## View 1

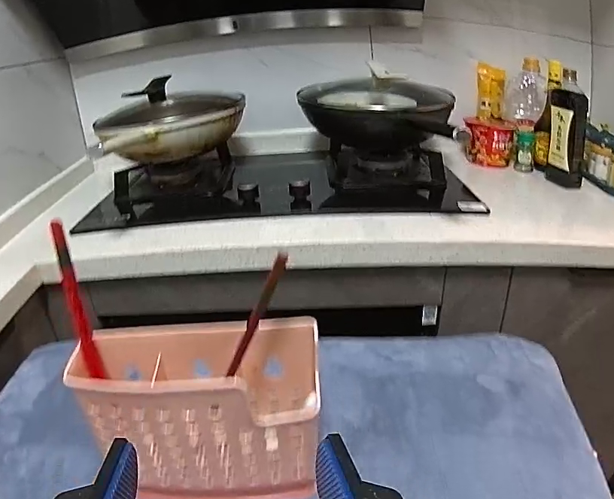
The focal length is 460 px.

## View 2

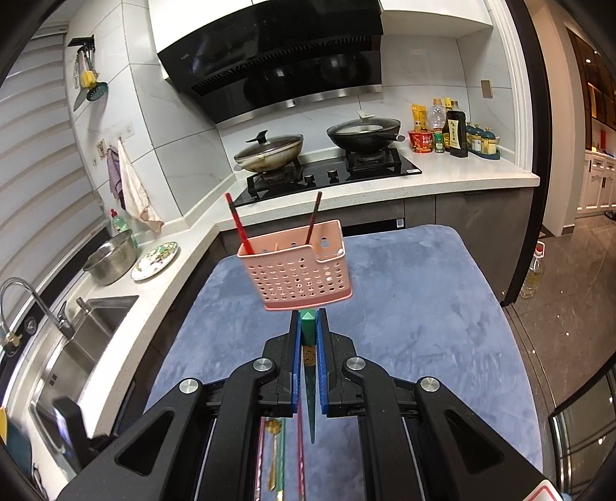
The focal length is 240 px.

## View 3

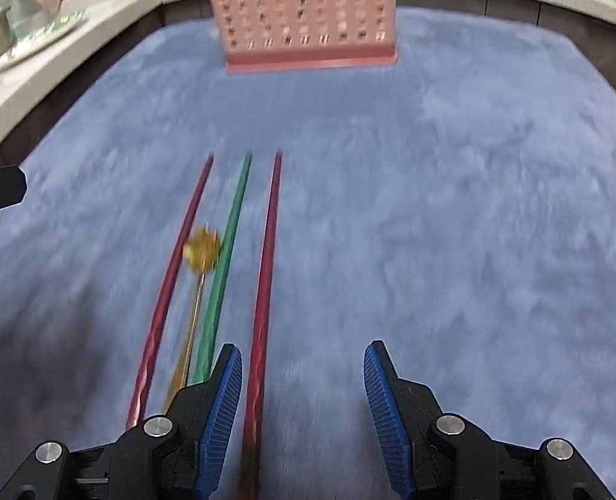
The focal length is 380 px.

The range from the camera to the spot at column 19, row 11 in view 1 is 837 millimeters.
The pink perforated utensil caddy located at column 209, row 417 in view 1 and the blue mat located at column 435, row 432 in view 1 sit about 238 millimeters from each other.
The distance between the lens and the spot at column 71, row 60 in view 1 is 1048 millimeters.
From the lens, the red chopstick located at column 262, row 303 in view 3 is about 200 millimeters away.
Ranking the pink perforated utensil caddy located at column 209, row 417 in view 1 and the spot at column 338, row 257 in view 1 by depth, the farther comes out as the spot at column 338, row 257 in view 1.
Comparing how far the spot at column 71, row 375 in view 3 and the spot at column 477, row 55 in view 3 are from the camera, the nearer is the spot at column 71, row 375 in view 3.
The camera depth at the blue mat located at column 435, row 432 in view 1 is 423 millimeters.
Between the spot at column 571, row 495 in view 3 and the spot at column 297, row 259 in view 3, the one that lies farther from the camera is the spot at column 297, row 259 in view 3.
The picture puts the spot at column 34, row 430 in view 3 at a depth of 163 millimeters.
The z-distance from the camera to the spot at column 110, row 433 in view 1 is 317 millimeters.
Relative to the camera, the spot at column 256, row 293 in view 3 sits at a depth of 206 millimeters.
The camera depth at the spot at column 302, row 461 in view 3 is 150 millimeters.
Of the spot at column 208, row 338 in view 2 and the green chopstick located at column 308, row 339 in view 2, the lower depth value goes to the green chopstick located at column 308, row 339 in view 2.
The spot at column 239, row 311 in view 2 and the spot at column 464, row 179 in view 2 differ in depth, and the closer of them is the spot at column 239, row 311 in view 2.
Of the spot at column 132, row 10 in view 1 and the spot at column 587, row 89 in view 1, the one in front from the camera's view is the spot at column 132, row 10 in view 1.
